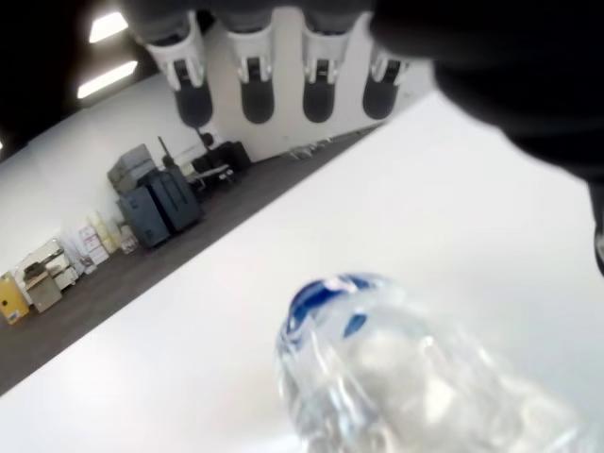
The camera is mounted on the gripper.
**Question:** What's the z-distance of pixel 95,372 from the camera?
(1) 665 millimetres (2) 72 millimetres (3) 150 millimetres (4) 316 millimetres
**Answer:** (4) 316 millimetres

